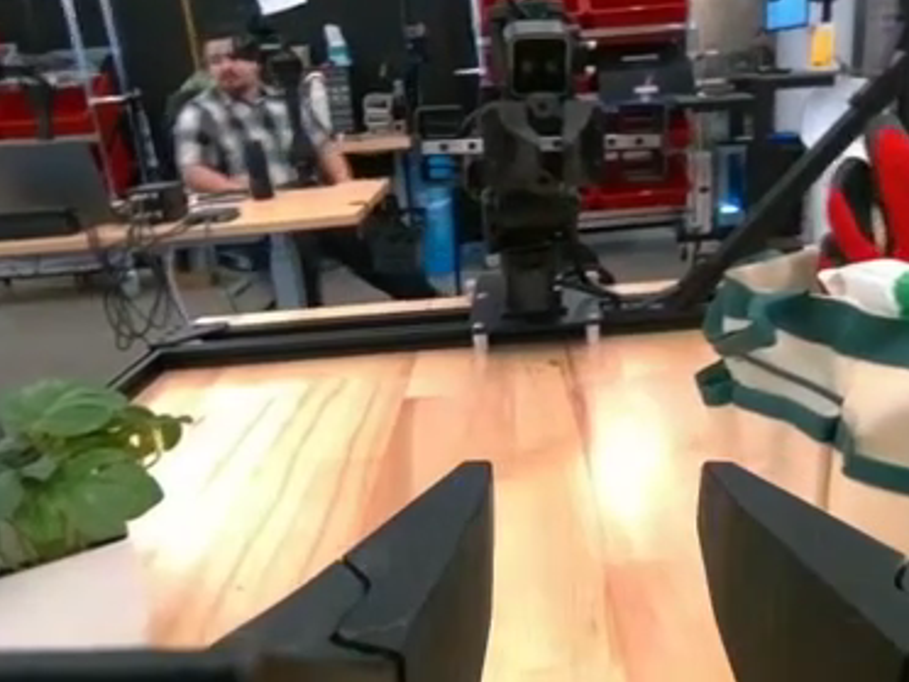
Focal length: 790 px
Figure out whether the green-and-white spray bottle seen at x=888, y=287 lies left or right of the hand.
Right.
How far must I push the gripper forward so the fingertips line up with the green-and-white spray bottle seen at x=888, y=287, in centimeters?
19.5 cm.
